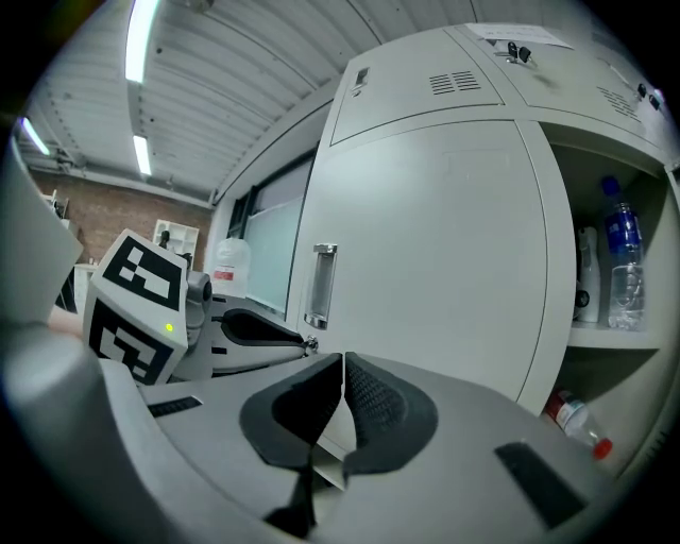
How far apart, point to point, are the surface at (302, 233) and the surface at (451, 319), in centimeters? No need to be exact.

22 centimeters

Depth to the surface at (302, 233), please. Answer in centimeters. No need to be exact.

24 centimeters

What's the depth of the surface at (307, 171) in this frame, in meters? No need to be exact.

1.67 meters

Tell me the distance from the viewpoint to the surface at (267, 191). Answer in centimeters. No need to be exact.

230 centimeters

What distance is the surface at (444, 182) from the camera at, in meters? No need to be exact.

0.13 meters

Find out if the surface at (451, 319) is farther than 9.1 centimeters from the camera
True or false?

True

